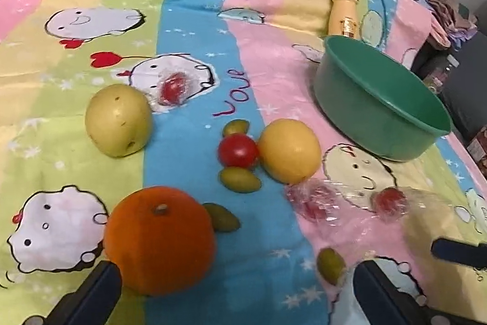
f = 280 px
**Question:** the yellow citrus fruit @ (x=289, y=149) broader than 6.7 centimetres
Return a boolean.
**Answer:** False

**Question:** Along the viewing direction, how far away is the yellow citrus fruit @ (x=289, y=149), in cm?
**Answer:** 21.8 centimetres

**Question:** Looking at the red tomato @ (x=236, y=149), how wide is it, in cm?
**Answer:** 3.3 centimetres

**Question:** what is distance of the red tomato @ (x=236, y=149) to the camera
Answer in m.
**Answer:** 0.223 metres

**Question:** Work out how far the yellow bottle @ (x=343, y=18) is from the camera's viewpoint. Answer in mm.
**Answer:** 498 millimetres

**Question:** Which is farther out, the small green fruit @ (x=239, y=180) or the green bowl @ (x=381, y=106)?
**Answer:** The green bowl

